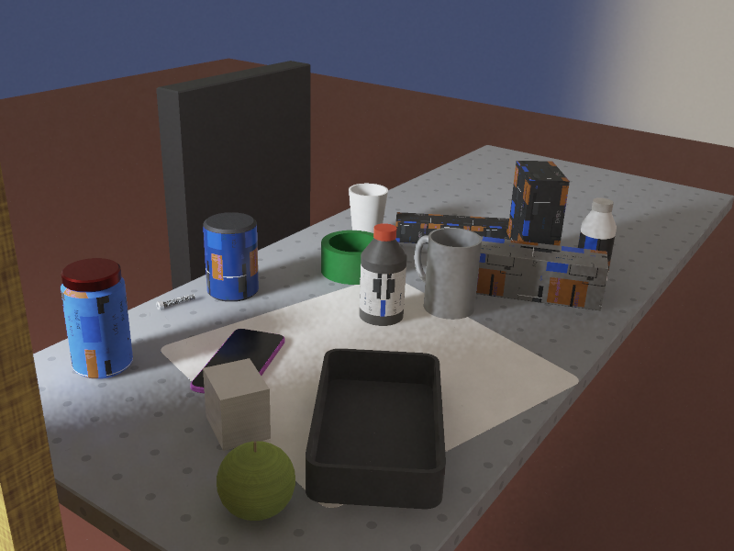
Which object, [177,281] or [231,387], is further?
[177,281]

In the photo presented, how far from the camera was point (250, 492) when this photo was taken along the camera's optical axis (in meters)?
0.685

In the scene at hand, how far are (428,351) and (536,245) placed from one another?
0.890 ft

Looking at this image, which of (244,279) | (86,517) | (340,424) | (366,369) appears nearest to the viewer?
(86,517)

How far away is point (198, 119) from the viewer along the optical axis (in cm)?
207.8

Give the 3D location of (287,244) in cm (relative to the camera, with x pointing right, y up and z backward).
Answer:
(-13.2, 5.1, -130.2)

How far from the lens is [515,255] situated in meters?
1.124

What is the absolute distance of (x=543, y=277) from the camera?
44.20 inches

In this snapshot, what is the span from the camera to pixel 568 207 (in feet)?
4.969

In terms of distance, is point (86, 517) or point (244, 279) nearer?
point (86, 517)

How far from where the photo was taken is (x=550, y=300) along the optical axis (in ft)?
3.722

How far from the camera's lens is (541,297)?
1.136 m

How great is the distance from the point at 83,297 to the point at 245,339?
0.700ft

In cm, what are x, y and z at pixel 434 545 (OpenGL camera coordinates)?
(6.0, -24.1, -69.9)

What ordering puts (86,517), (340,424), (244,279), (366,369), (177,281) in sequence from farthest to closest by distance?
(177,281) → (244,279) → (366,369) → (340,424) → (86,517)

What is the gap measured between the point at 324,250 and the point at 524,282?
0.299 meters

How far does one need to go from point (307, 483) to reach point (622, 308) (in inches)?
23.49

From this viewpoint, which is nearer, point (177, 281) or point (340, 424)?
point (340, 424)

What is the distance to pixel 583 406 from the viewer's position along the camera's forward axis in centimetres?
222.3

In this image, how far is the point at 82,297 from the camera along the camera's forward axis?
34.25 inches

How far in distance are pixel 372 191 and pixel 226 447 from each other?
62.7 cm

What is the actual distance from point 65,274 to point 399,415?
0.406 m

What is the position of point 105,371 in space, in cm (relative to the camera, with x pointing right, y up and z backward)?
(-30.4, -11.2, -91.4)
